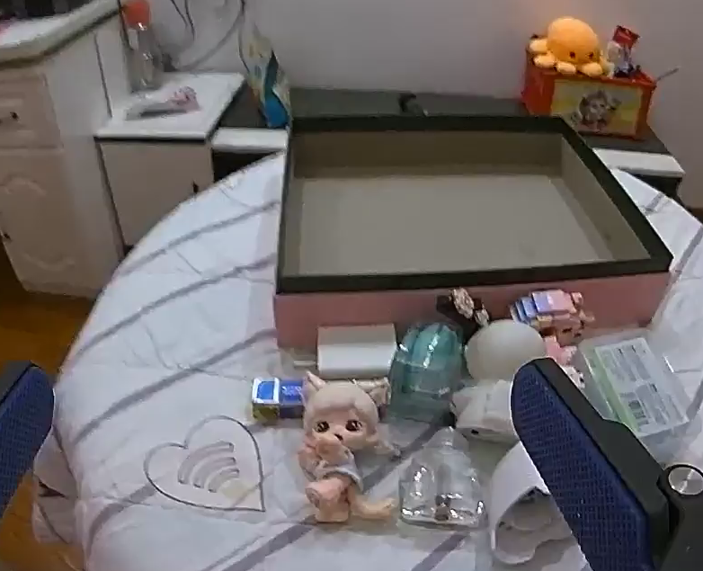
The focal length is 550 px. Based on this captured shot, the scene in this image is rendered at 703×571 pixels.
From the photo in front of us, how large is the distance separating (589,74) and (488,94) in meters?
0.35

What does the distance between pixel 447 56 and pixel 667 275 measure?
4.001ft

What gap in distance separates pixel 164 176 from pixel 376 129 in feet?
3.00

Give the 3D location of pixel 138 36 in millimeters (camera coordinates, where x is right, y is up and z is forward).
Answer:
(-557, 654, 1283)

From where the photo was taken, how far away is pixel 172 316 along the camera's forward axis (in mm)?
376

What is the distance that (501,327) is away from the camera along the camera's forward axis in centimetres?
30.5

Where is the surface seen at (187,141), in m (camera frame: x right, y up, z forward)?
(-0.379, 0.330, 1.213)

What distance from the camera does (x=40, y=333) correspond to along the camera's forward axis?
1284 millimetres

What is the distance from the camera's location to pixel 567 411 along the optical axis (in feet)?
0.32

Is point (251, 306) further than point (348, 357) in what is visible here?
Yes

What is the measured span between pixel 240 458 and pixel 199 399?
5.0 centimetres

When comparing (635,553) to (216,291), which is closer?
(635,553)

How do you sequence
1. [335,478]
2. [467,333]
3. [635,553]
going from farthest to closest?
[467,333] → [335,478] → [635,553]

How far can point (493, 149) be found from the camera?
1.744 ft

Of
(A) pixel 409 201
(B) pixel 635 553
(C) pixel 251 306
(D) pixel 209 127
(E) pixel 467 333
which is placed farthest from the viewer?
(D) pixel 209 127

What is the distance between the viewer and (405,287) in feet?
1.12

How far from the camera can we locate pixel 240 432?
311mm

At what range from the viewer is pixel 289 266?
1.299 feet

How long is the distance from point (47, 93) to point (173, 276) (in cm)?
86.5

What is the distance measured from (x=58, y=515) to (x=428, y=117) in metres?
0.50

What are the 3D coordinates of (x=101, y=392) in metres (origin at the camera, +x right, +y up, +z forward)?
(-0.156, -0.072, 0.323)

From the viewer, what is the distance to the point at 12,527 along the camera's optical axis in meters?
0.87

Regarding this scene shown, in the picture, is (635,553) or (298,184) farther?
(298,184)
